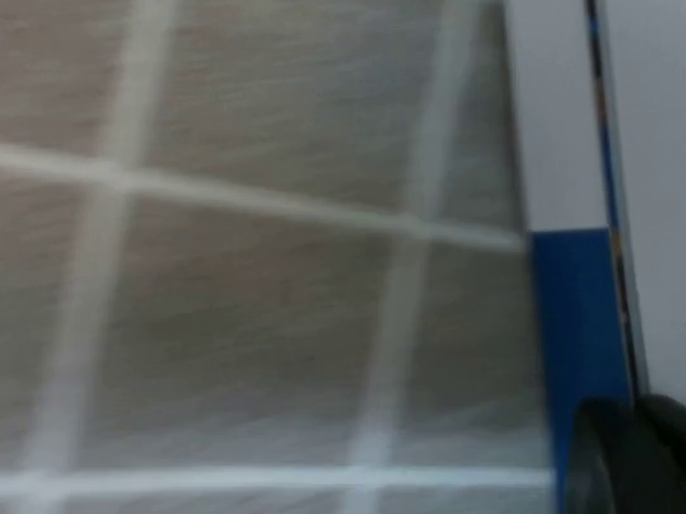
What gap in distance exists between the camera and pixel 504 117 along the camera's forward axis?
0.468 ft

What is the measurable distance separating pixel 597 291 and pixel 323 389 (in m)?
0.048

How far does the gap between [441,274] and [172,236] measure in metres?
0.048

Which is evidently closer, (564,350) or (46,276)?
(46,276)

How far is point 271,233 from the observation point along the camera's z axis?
4.85 inches

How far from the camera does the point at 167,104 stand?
11.6 cm

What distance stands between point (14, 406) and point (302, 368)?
0.141ft

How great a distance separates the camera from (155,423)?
0.375ft

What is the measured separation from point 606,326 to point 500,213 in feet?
0.093

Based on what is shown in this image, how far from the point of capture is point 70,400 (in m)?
0.109

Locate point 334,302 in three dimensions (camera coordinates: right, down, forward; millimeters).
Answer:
(-1, 8, 128)

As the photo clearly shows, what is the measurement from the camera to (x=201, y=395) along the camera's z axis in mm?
117

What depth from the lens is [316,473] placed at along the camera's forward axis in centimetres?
12.5

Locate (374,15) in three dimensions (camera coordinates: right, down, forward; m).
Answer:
(0.005, -0.041, 0.132)

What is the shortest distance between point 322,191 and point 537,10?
0.048 metres

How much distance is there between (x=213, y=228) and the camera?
119mm

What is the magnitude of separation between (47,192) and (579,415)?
8.2cm

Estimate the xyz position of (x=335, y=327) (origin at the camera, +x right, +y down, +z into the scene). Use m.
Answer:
(-0.001, 0.012, 0.127)

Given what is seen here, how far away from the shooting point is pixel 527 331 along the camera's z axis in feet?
0.474

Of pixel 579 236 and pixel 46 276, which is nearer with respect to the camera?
pixel 46 276
